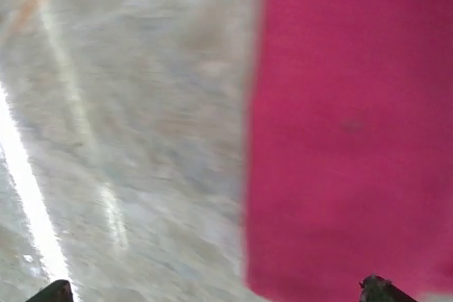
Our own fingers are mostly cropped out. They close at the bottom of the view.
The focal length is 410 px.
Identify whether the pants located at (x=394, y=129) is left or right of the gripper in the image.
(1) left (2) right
2
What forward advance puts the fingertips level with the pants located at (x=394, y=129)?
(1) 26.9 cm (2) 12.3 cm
2
